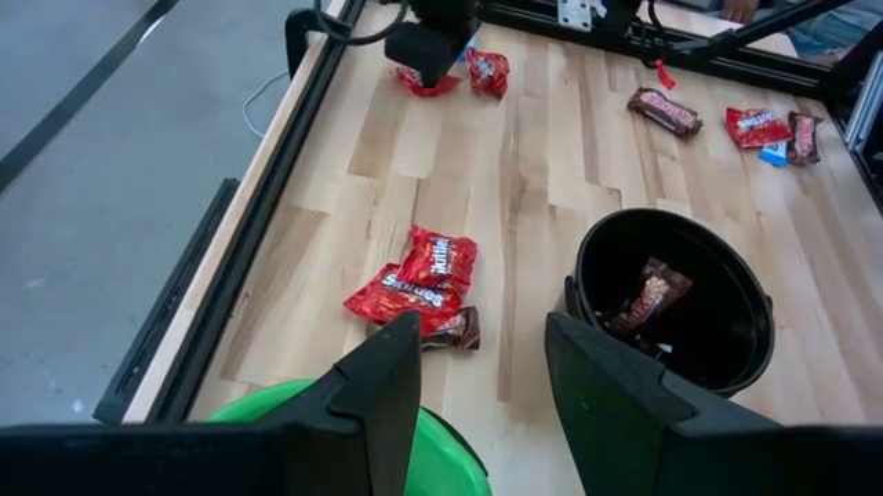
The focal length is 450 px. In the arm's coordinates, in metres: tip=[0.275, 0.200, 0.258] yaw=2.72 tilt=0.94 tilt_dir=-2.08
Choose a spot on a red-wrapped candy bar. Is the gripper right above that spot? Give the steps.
Red-wrapped candy bar: pixel (388, 296)
Where the gripper would land: (437, 437)
Offset right in the picture ≈ -0.033 m
Offset up in the picture ≈ 0.137 m
Picture right, in the arm's axes = (cos(yaw), sin(yaw)) = (cos(2.72), sin(2.72)) = (-0.912, 0.409)
Picture up, in the arm's axes = (-sin(yaw), cos(yaw)) = (-0.409, -0.912)
Move = offset right * picture right + offset up * picture up = -0.033 * (-0.912, 0.409) + 0.137 * (-0.409, -0.912) = (-0.026, -0.138) m
Target = tip + move = (0.275, 0.200) + (-0.026, -0.138) = (0.249, 0.062) m
Length of the move = sqrt((-0.026)^2 + (-0.138)^2) = 0.140 m
Lined up (within 0.02 m)? 0.140 >= 0.02, so no
